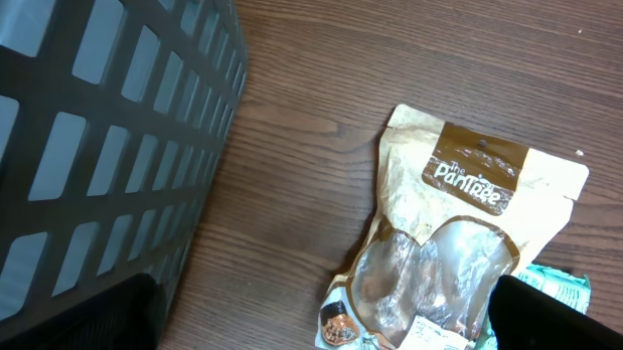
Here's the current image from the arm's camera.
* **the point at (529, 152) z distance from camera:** 262 millimetres
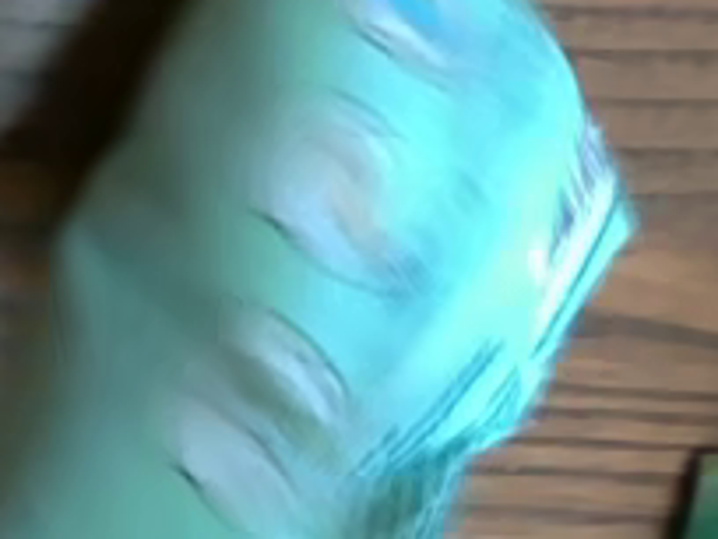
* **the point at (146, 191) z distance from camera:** 102 millimetres
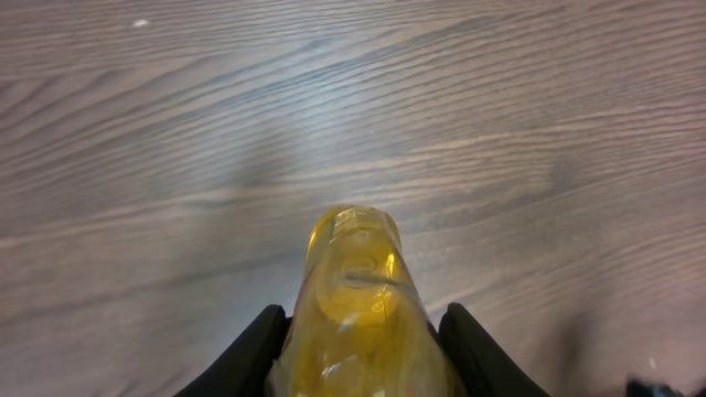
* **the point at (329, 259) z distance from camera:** 106 millimetres
